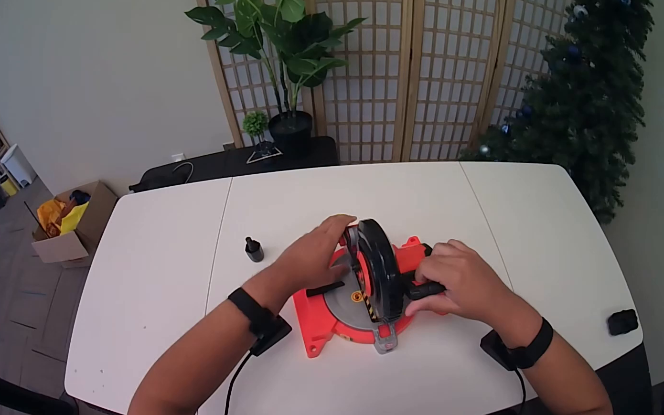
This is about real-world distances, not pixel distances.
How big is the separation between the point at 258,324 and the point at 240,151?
1152 mm

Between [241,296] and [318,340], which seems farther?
[318,340]

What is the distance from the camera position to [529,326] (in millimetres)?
272

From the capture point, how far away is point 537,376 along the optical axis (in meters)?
0.257

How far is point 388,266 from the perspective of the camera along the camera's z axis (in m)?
0.332

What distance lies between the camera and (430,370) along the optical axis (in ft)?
1.338

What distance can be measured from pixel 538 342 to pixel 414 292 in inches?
6.94

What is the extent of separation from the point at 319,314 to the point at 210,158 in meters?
1.155

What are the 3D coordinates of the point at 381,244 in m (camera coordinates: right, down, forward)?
(0.059, 0.044, 0.343)

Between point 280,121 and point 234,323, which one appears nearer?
point 234,323

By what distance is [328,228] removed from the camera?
44.6cm

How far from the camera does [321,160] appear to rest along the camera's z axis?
4.482ft

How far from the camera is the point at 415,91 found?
1.187 metres

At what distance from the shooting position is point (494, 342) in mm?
324

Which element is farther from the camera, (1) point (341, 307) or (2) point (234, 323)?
(1) point (341, 307)

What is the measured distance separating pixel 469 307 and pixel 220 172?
1.138 m

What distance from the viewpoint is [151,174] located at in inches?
51.59

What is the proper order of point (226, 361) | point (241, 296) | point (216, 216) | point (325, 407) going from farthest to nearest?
point (216, 216) > point (325, 407) > point (241, 296) > point (226, 361)

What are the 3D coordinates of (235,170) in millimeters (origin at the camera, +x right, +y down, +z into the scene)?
(-406, -162, 1194)

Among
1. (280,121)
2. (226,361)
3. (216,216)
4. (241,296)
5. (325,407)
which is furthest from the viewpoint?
(280,121)

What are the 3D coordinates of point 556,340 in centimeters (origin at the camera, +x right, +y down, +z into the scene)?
(28.7, 15.9, 26.2)

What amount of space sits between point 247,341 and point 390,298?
18.6 centimetres

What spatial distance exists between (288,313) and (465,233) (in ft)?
1.333
